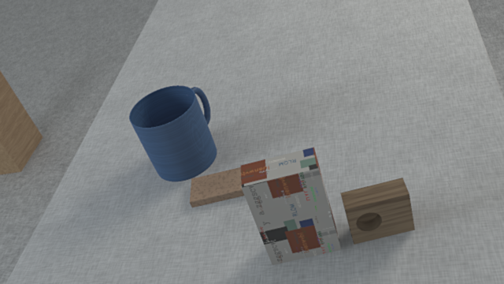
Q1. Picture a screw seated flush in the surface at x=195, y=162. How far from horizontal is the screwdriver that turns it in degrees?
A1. about 1 deg

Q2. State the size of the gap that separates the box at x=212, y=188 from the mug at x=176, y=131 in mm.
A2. about 14 mm

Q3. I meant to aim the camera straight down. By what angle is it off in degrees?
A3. about 54 deg

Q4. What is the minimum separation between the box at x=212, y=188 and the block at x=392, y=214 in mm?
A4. about 135 mm

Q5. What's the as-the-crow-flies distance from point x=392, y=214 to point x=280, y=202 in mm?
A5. about 123 mm

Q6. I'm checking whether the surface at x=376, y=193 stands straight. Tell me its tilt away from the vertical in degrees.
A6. about 90 deg

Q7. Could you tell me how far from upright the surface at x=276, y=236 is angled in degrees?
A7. about 0 deg

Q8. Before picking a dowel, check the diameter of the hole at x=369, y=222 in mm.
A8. about 28 mm

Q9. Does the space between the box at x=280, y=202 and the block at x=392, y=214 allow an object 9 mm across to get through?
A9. yes

